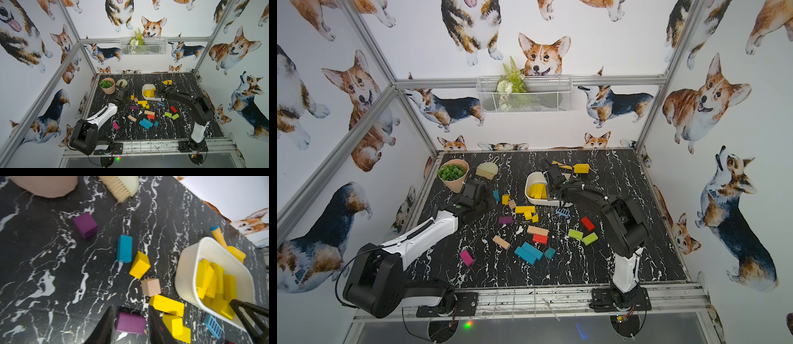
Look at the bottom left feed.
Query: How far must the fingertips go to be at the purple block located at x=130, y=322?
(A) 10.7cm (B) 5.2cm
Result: A
